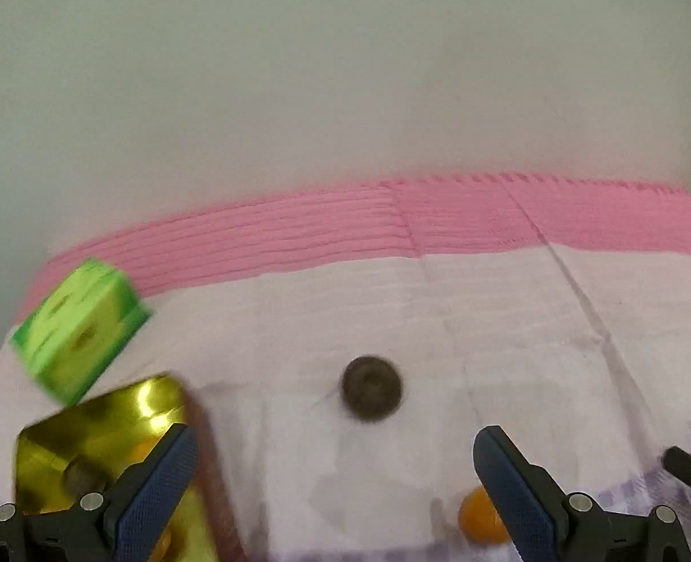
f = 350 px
Prompt: Find the distance between the orange fruit at (x=480, y=517) and the camera. Round it.
Response: approximately 15 centimetres

Prompt: What's the range from the camera to the dark brown round fruit at (x=371, y=388)? Round it.
Response: approximately 21 centimetres

Prompt: Give me the range from the camera to the green carton at (x=78, y=329). Round it.
Response: approximately 24 centimetres

Prompt: how far the spot at pixel (x=387, y=189) from the orange fruit at (x=480, y=517)
Round it.
Response: approximately 37 centimetres

